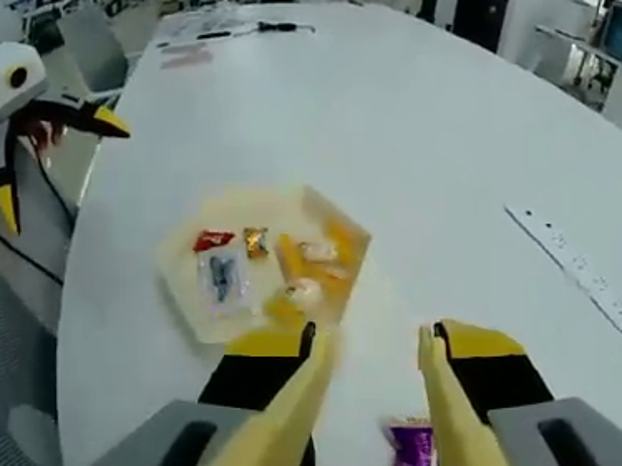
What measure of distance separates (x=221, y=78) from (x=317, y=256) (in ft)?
1.949

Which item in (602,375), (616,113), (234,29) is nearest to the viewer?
(602,375)

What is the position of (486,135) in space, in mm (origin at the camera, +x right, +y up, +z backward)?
(326, 178, -576)

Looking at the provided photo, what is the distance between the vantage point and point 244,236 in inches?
15.31

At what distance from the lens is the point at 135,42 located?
3737mm

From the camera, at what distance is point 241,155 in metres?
0.524

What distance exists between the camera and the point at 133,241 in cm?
39.6

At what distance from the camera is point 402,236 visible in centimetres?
40.3

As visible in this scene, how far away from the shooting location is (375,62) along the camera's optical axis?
853 millimetres

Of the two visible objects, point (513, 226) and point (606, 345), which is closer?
point (606, 345)

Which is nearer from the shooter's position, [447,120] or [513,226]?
[513,226]

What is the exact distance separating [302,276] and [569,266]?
0.324m

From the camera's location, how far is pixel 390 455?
0.234 meters

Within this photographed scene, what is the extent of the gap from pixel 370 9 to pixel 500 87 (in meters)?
1.091

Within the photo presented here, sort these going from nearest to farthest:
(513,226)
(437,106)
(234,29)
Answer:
1. (513,226)
2. (437,106)
3. (234,29)

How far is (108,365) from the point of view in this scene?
0.283 metres

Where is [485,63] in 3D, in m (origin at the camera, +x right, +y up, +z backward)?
(0.541, 0.529, -0.913)

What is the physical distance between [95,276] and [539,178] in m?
0.654

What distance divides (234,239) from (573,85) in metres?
3.396

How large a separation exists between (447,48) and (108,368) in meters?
1.237

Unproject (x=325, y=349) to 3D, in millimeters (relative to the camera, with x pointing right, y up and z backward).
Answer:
(3, -32, -93)

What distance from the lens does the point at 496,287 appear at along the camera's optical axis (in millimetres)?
343

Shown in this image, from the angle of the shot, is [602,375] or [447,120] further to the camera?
[447,120]
